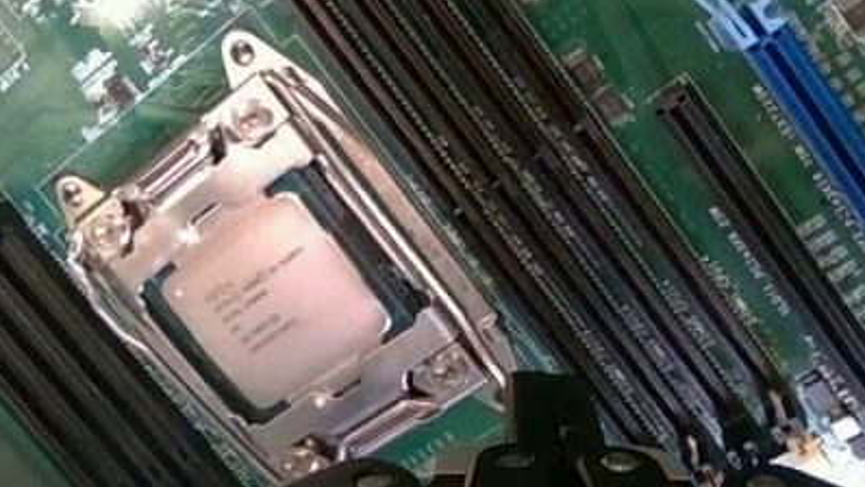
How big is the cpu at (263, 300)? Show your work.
Real size ≈ 4.3 cm
Opposite edges: (207, 231), (327, 379)
Size in pixels = √((327 − 207)² + (379 − 231)²) = 191 px
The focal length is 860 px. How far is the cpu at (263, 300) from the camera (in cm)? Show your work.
Distance from the camera = focal length × real size / size in pixels = 860 × 4.3 / 191 = 19.4 cm
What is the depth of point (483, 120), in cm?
17.6
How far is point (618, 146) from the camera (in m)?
0.176
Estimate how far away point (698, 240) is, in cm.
17.9
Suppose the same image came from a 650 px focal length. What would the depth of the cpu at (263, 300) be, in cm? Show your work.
Distance from the camera = focal length × real size / size in pixels = 650 × 4.3 / 191 = 14.6 cm
